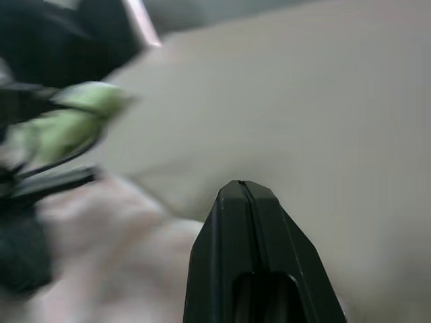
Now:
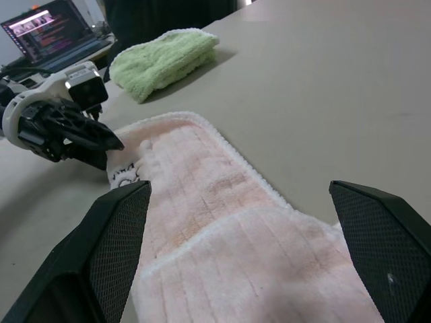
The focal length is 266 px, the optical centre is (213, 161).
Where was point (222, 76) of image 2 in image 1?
[131, 123]
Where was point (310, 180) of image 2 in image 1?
hidden
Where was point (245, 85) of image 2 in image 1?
[152, 128]
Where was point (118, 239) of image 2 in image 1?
on the gripper
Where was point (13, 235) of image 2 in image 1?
out of view
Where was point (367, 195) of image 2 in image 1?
on the gripper
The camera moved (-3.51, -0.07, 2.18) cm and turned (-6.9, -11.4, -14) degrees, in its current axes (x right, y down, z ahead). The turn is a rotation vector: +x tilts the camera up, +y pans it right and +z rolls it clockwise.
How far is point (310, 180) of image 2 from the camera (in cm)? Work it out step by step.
In image 1: hidden, so can't triangulate
Estimated depth ≈ 19.3 cm
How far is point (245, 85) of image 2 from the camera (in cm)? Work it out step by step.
In image 1: (152, 128)
Lens distortion: small
With the camera's turn undone = (152, 128) rotated by (6.9, 11.4, 14) degrees = (218, 89)
Disparity in x = 218 − 245 = -27 px
Pixels from centre = 218 − 213 = 5 px
Depth = (focal length × move right − pixels from centre × move ahead) ÷ disparity = (266 × (-3.51) − 5 × 2.18) ÷ (-27) = (-933.66 − 10.9) ÷ (-27) = -944.56 ÷ (-27) = 35.0 cm
